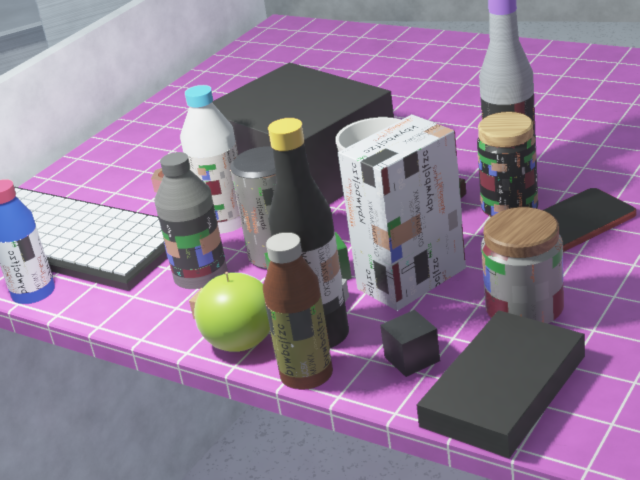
What distance separates the keyboard at x=96, y=239 from the camera?
(A) 2 ft
(B) 4 ft
Answer: (B)
Give me the depth of the block at x=410, y=343.
(A) 2 ft
(B) 3 ft
(C) 13 ft
(D) 7 ft
Answer: (B)
Could you check if the surface at x=122, y=239 is closer to the camera than 7 ft?
(A) Yes
(B) No
Answer: (A)
Would you say the surface at x=616, y=87 or the bottle at x=296, y=315 is farther from the camera?
(A) the surface at x=616, y=87
(B) the bottle at x=296, y=315
Answer: (A)
